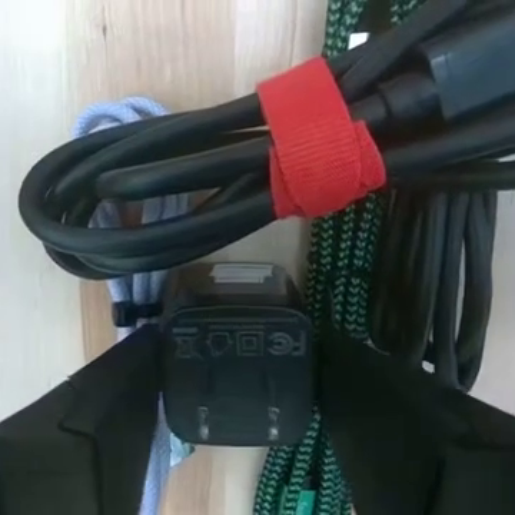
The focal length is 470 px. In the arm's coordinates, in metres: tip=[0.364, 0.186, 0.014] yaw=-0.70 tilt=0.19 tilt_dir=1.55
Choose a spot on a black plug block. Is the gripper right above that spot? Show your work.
Black plug block: at (238, 344)
Spot straight below the gripper: (238, 340)
Offset right in the picture ≈ 0.001 m
Offset up in the picture ≈ 0.007 m
Picture right, in the arm's axes = (cos(yaw), sin(yaw)) = (cos(-0.70), sin(-0.70)) = (0.765, -0.644)
Picture up, in the arm's axes = (-sin(yaw), cos(yaw)) = (0.644, 0.765)
Move = offset right × picture right + offset up × picture up = 0.001 × (0.765, -0.644) + 0.007 × (0.644, 0.765) = (0.005, 0.005) m
Target = tip + move = (0.364, 0.186) + (0.005, 0.005) = (0.369, 0.191) m
Length of the move = √(0.005² + 0.005²) = 0.007 m
Lined up (within 0.02 m)? 0.007 < 0.02, so yes
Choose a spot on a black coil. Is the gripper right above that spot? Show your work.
Black coil: at (206, 158)
Spot straight below the gripper: (238, 340)
Offset right in the picture ≈ -0.006 m
Offset up in the picture ≈ 0.042 m
Picture right, in the arm's axes = (cos(yaw), sin(yaw)) = (cos(-0.70), sin(-0.70)) = (0.765, -0.644)
Picture up, in the arm's axes = (-sin(yaw), cos(yaw)) = (0.644, 0.765)
Move = offset right × picture right + offset up × picture up = -0.006 × (0.765, -0.644) + 0.042 × (0.644, 0.765) = (0.022, 0.036) m
Target = tip + move = (0.364, 0.186) + (0.022, 0.036) = (0.386, 0.222) m
Length of the move = √(0.022² + 0.036²) = 0.042 m
Lined up (within 0.02 m)? 0.042 ≥ 0.02, so no
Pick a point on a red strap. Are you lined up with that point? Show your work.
Red strap: at (321, 122)
Spot straight below the gripper: (238, 340)
Offset right in the picture ≈ 0.013 m
Offset up in the picture ≈ 0.048 m
Picture right, in the arm's axes = (cos(yaw), sin(yaw)) = (cos(-0.70), sin(-0.70)) = (0.765, -0.644)
Picture up, in the arm's axes = (-sin(yaw), cos(yaw)) = (0.644, 0.765)
Move = offset right × picture right + offset up × picture up = 0.013 × (0.765, -0.644) + 0.048 × (0.644, 0.765) = (0.041, 0.028) m
Target = tip + move = (0.364, 0.186) + (0.041, 0.028) = (0.405, 0.214) m
Length of the move = √(0.041² + 0.028²) = 0.050 m
Lined up (within 0.02 m)? 0.050 ≥ 0.02, so no
